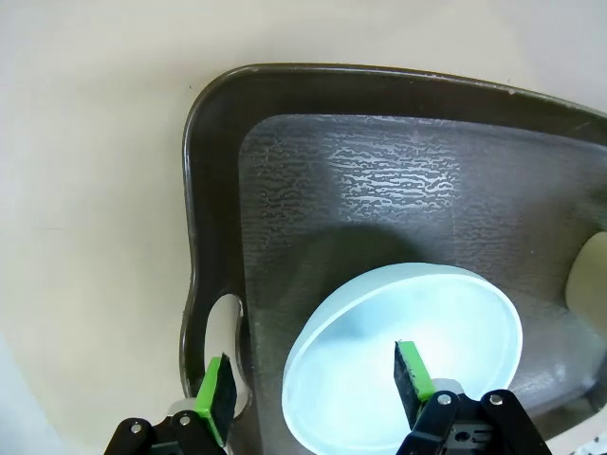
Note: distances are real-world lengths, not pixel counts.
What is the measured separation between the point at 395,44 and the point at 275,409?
0.719 ft

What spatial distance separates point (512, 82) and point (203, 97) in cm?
15.7

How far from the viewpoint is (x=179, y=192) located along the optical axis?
0.514 ft

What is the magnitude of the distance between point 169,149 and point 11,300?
156 mm

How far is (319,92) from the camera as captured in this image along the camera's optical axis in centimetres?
13.6

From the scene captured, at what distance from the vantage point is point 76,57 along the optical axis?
0.13m

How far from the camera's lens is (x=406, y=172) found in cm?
16.0

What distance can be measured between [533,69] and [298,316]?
7.63 inches

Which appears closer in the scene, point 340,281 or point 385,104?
point 385,104

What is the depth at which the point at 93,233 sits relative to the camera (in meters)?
0.16

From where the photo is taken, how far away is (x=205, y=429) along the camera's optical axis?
0.311 feet

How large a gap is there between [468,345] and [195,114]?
0.565 feet

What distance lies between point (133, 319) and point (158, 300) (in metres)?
0.02

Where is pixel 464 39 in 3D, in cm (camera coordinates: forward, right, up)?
(14.3, 8.3, 9.9)

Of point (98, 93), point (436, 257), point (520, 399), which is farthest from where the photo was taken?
point (520, 399)

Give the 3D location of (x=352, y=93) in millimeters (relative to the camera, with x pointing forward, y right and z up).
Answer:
(137, 21, 60)

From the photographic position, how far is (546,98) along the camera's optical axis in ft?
0.43

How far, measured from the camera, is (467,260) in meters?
0.18

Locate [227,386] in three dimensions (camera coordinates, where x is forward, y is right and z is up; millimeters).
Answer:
(129, -31, -62)

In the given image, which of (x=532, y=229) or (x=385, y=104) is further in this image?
(x=532, y=229)

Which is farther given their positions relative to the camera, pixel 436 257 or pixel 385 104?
pixel 436 257

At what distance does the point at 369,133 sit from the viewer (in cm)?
15.4

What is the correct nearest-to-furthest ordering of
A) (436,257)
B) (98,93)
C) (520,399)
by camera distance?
(98,93)
(436,257)
(520,399)
